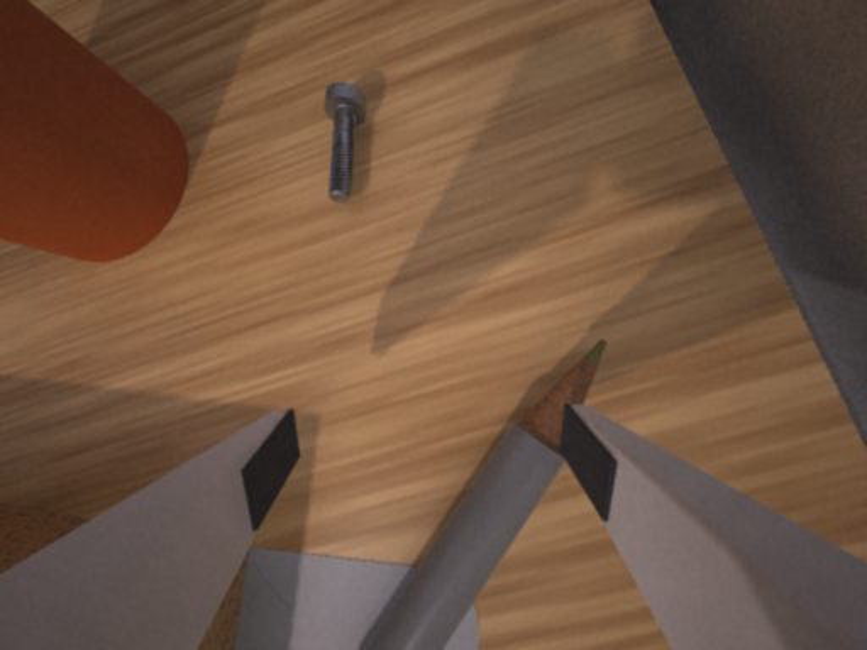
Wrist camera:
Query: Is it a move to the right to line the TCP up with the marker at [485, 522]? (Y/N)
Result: Y.
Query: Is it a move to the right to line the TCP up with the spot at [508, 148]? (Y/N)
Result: Y.
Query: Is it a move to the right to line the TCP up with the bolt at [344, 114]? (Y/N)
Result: N.
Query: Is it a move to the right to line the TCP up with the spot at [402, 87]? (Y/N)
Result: N.
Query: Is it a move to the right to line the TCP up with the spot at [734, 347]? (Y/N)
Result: Y.
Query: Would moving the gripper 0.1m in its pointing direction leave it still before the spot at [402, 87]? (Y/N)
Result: N.
